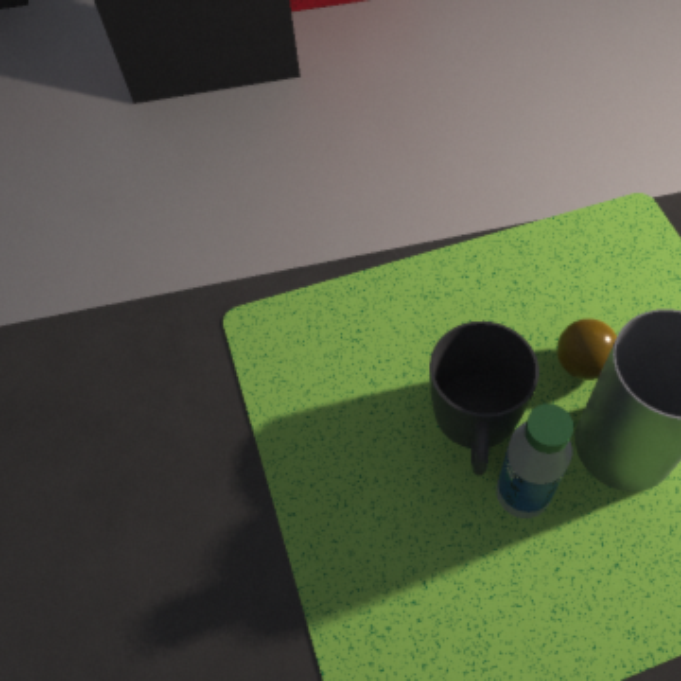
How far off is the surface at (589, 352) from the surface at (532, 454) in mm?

About 143 millimeters.

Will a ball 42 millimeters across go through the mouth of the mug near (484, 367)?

Yes.

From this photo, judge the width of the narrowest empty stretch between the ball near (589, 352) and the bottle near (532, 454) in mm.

About 83 millimeters.

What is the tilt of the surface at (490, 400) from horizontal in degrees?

About 0°.

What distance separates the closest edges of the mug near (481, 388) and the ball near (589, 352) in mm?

About 39 millimeters.

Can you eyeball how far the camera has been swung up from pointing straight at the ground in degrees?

About 31°.

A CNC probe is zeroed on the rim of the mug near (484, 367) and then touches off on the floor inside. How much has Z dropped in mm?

About 72 millimeters.

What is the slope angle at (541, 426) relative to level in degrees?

About 1°.

